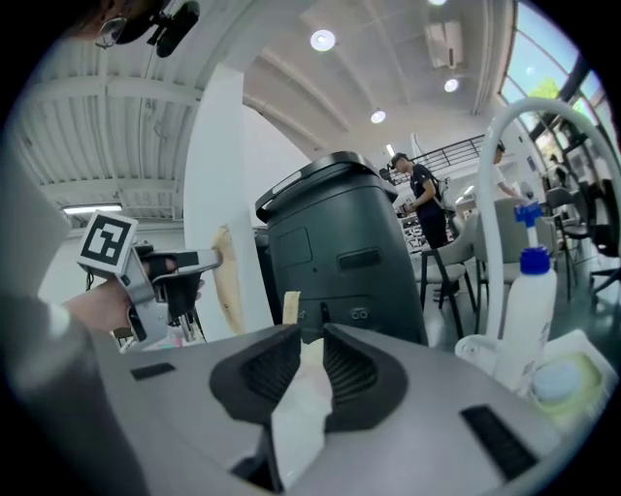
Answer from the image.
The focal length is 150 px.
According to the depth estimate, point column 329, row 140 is 5214 mm from the camera.
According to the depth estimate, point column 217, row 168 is 495 mm from the camera.
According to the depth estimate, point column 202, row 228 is 421 mm from the camera.
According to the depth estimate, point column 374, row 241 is 395 mm from the camera.
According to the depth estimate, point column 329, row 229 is 451 mm from the camera.
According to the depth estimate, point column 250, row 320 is 476 mm from the camera.
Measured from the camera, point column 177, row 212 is 2333 mm away.
